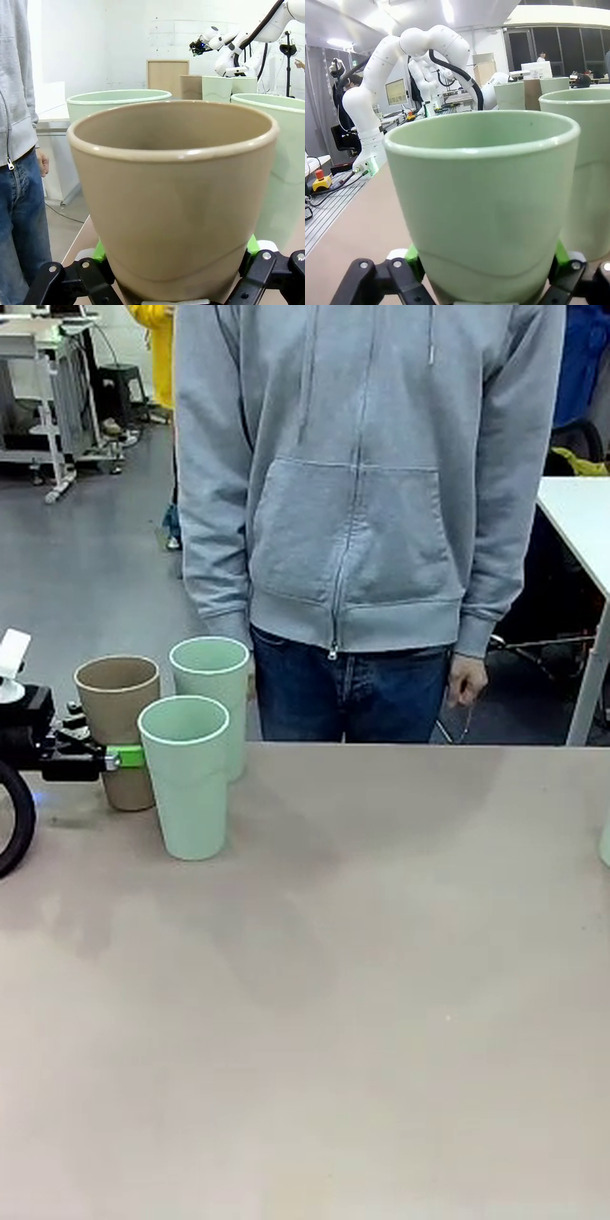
- the mint cup near <481, 203> depth (from camera): 0.06 m
- more remote of the point at <370, 92> and the point at <364, 13>: The point at <364, 13>
- est. distance the mint cup near <481, 203> to the point at <479, 45>: 5.88 m
- the point at <479, 45> depth value: 5.26 m
- direct distance the point at <364, 13>–the point at <506, 79>: 3.87 m
- camera depth of the point at <506, 79>: 0.88 m
- the point at <567, 53> vs the point at <393, 119> depth delta: 2.63 m
- Euclidean distance the point at <567, 53> to the point at <594, 26>: 1.25 m
